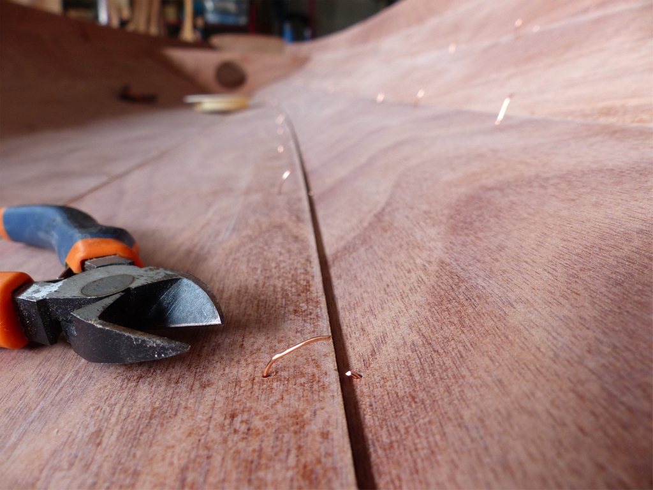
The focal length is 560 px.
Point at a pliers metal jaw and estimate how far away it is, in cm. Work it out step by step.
Position in the image: (115, 310)
Opposite edges: (18, 312), (219, 308)
Size in pixels = √((219 - 18)² + (312 - 308)²) = 201 px
Actual size ≈ 5.2 cm
Distance from the camera = focal length × actual size / size in pixels = 560 × 5.2 / 201 = 14.5 cm
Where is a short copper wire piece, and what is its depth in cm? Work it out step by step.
Position in the image: (291, 350)
Opposite edges: (263, 371), (330, 335)
Size in pixels = √((330 - 263)² + (371 - 335)²) = 76 px
Actual size ≈ 1.8 cm
Distance from the camera = focal length × actual size / size in pixels = 560 × 1.8 / 76 = 13.3 cm
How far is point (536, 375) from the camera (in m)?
0.113
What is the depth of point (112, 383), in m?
0.135
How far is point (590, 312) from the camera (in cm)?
12.0
